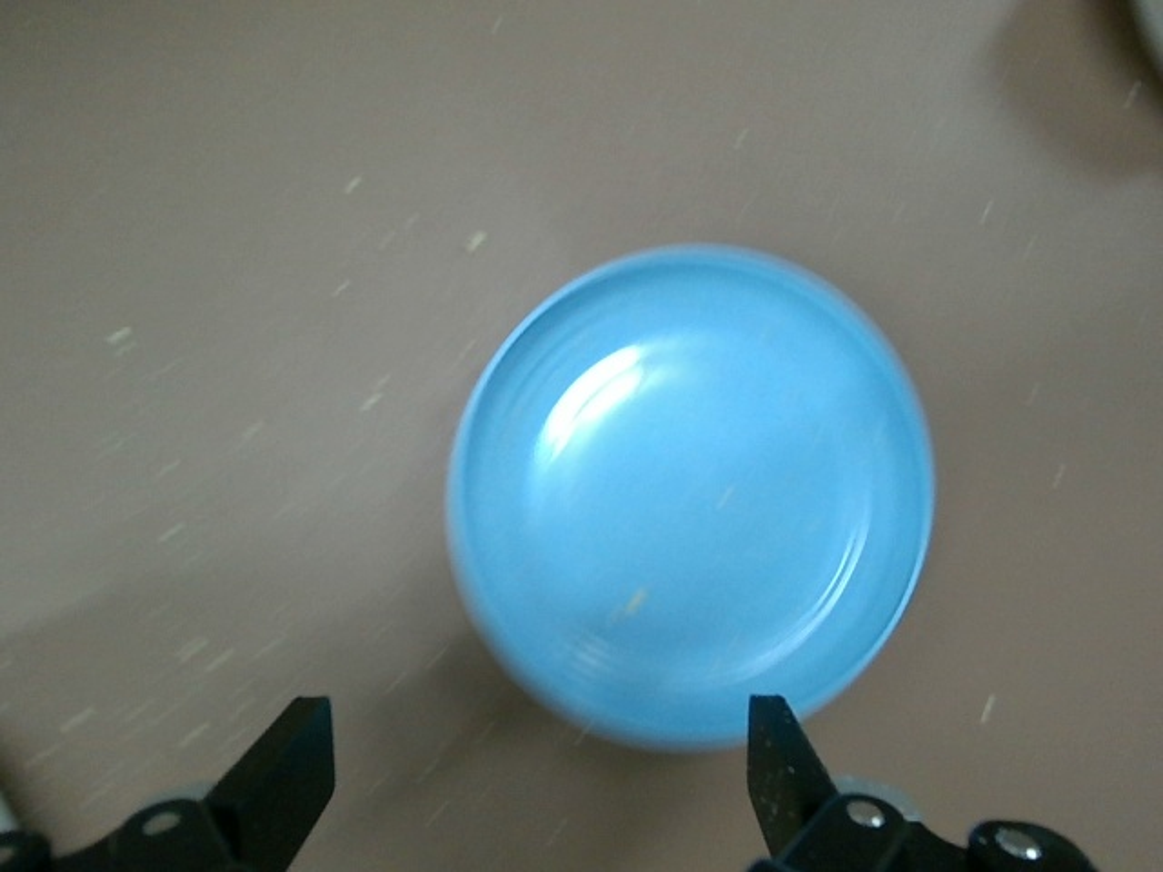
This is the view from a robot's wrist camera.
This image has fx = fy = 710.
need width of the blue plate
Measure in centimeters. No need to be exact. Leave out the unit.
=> 21
